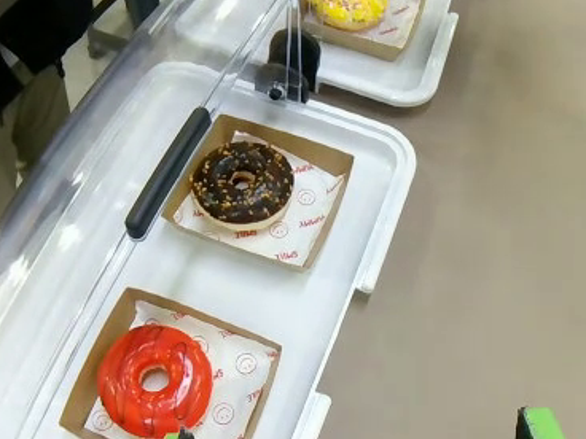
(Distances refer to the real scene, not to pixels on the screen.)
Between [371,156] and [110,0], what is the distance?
1.359 meters

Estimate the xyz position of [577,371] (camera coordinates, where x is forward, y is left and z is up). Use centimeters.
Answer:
(53.0, -29.3, -15.2)

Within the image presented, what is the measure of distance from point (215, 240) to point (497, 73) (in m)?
0.457

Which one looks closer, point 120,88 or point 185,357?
point 185,357

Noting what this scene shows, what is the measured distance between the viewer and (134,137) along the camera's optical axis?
1.858 ft

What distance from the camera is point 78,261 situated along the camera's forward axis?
1.602 feet

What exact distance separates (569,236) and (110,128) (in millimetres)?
519

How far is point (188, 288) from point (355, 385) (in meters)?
0.169

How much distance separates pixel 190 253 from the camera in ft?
1.678

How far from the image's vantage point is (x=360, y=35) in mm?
652

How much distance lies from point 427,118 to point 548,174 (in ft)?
0.540

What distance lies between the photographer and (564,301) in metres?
0.571

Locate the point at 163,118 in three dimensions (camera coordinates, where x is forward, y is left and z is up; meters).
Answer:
(0.585, 0.134, 0.106)

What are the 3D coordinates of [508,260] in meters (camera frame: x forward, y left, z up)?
(0.593, -0.233, -0.041)

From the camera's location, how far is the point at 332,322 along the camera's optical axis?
0.503 metres

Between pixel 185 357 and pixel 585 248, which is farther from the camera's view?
pixel 585 248

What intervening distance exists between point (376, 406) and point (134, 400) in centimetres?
20.7

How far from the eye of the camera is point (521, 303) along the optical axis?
22.17 inches

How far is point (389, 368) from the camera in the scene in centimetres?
50.2

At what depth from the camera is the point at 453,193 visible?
629 mm
